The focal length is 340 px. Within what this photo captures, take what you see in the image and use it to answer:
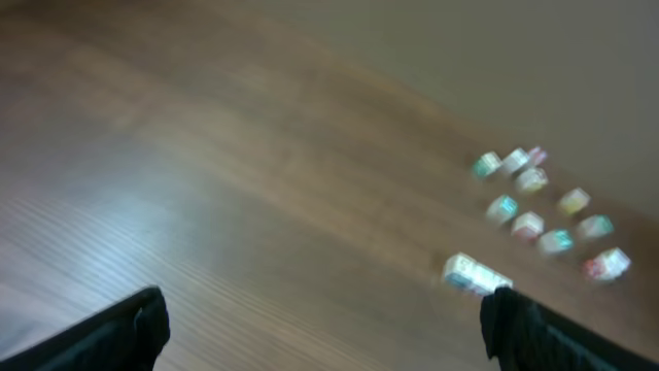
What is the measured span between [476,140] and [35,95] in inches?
28.29

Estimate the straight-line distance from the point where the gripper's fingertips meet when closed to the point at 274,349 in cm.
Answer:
31.4

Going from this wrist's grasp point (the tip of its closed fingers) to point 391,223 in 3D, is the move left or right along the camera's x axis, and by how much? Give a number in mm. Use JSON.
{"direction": "right", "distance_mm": 92}

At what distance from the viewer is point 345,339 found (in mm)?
395

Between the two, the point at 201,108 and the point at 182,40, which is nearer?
the point at 201,108

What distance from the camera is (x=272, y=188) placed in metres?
0.471

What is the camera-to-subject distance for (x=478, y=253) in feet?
1.725

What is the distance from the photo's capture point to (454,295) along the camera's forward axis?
1.552ft

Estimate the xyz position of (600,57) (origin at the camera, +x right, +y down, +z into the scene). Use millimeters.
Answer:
(431, -206, 528)

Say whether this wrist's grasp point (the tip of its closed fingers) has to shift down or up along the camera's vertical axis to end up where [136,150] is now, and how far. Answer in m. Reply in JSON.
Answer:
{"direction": "up", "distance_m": 0.080}

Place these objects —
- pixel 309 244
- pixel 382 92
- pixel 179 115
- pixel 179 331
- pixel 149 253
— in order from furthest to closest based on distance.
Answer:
pixel 382 92 → pixel 179 115 → pixel 309 244 → pixel 149 253 → pixel 179 331

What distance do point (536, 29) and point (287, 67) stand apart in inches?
16.40

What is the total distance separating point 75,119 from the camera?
434 millimetres

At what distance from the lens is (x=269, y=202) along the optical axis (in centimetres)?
45.8

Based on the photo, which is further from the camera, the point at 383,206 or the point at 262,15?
the point at 262,15

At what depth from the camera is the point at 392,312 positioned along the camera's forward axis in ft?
1.416

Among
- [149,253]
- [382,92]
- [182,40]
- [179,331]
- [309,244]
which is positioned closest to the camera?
[179,331]

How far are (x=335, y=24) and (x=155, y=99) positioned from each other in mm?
350

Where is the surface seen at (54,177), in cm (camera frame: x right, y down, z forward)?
(-32.6, -1.0, 38.9)

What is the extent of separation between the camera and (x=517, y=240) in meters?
0.566

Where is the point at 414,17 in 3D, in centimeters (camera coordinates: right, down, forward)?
(14.4, -29.2, 57.4)

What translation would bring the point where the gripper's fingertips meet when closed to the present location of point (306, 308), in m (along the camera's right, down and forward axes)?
(-0.029, 0.113, 0.304)

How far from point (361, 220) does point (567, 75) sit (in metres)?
0.438

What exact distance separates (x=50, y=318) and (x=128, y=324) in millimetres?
344

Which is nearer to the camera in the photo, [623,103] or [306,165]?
[306,165]

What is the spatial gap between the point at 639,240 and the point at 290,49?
0.795 meters

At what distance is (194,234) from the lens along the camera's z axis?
0.404m
